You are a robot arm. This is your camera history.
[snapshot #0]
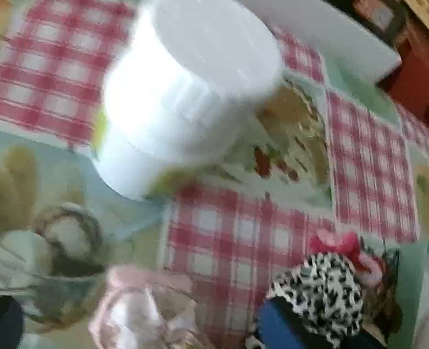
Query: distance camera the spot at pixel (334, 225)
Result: 22.9cm
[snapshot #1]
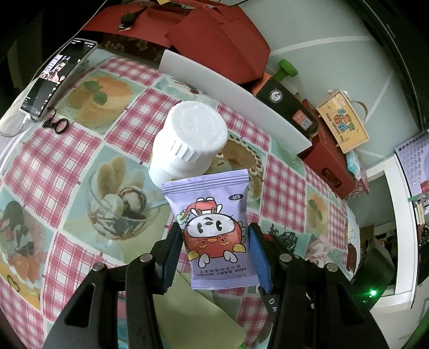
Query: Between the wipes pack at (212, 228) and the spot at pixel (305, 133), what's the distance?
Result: 36.5cm
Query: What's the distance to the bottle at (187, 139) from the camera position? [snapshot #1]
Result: 10.7cm
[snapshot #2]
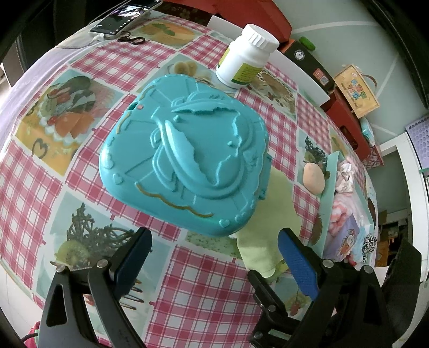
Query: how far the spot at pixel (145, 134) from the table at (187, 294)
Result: 13.5cm
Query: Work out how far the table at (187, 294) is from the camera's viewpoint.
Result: 12.3cm
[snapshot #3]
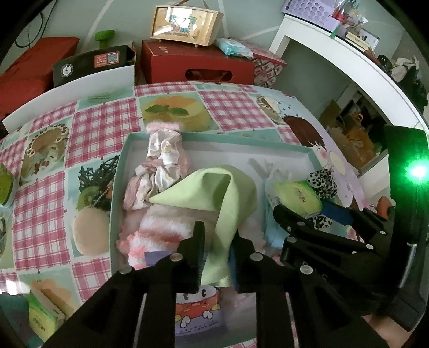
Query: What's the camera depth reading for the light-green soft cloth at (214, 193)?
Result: 11.6cm
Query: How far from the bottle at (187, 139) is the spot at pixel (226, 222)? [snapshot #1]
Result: 6.2cm
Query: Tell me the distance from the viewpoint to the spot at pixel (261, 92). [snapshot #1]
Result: 28.1cm
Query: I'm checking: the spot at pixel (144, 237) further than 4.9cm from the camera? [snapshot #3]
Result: yes
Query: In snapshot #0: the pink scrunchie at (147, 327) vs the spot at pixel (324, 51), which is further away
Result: the spot at pixel (324, 51)
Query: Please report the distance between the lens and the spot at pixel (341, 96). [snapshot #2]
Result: 42.9cm
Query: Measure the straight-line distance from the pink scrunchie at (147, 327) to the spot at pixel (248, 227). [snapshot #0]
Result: 9.0cm
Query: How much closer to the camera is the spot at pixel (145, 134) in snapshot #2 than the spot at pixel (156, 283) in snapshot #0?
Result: 8.3cm
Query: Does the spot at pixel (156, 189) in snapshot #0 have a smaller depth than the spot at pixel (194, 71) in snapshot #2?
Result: yes
